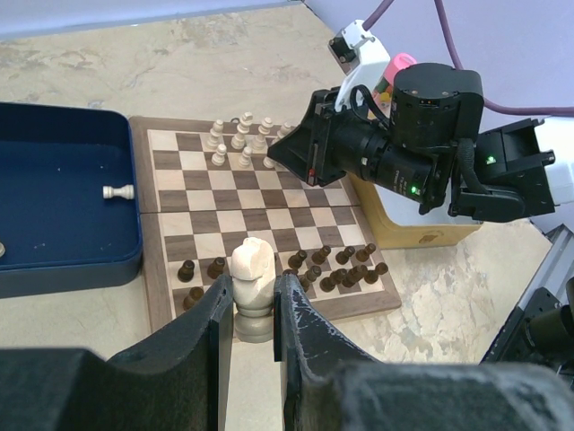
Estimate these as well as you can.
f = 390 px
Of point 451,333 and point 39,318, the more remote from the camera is point 451,333.
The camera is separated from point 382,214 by 50 cm.
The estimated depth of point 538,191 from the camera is 32 cm.
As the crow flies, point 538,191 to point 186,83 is 48 cm.
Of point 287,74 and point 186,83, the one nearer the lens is point 186,83.
